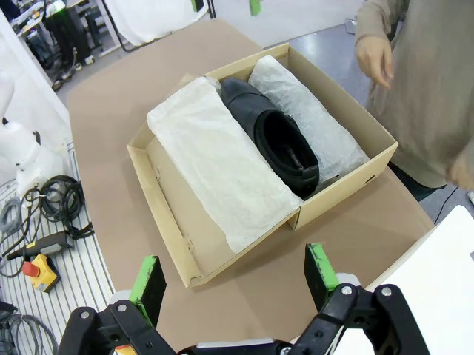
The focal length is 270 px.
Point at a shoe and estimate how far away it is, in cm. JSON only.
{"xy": [274, 132], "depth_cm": 43.0}
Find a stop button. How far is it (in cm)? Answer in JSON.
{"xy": [41, 269], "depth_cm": 55.5}
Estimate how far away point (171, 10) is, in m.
2.191
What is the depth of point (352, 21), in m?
2.323
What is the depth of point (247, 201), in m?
0.408
